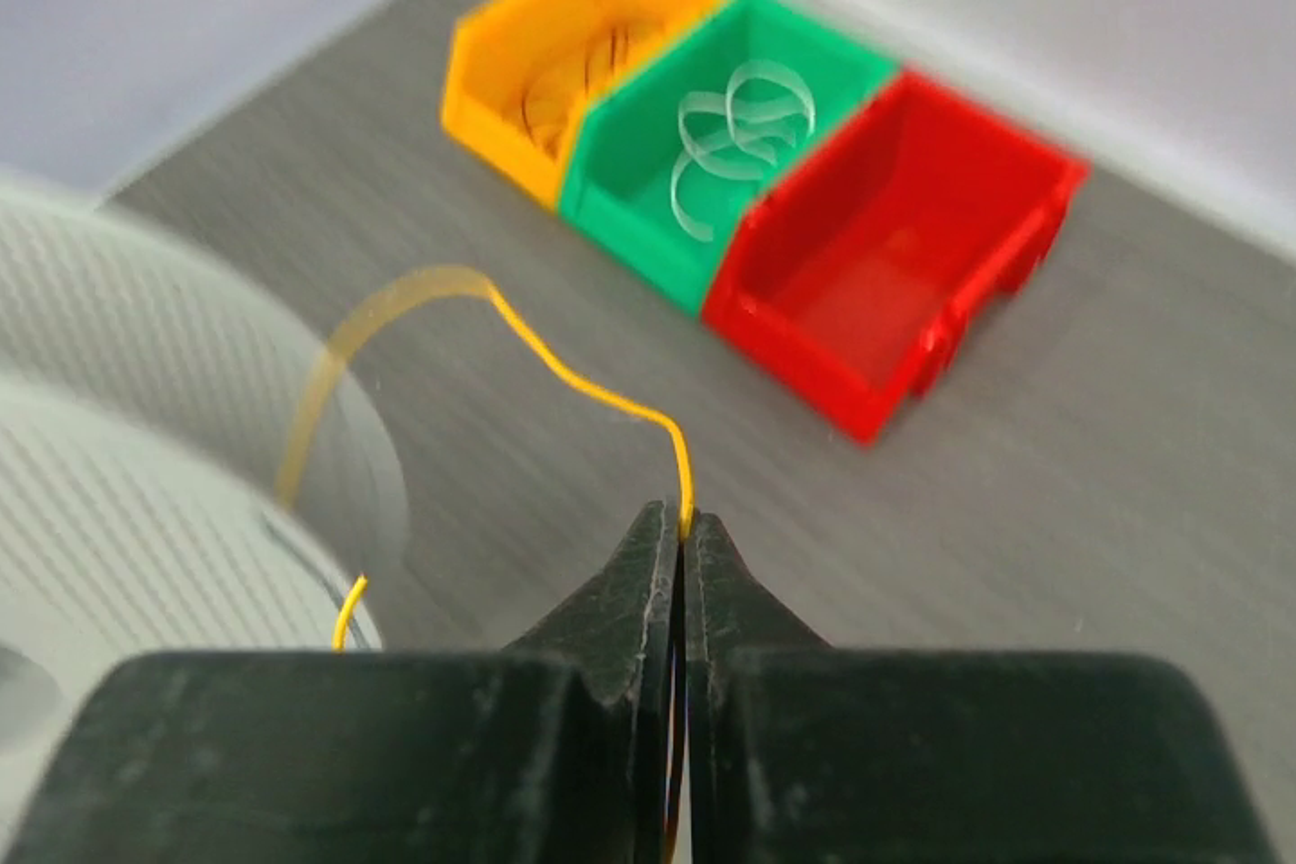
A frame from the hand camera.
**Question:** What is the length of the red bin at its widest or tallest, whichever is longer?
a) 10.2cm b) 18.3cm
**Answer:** b) 18.3cm

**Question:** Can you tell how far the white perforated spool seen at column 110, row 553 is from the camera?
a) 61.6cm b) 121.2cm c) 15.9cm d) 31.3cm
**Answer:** c) 15.9cm

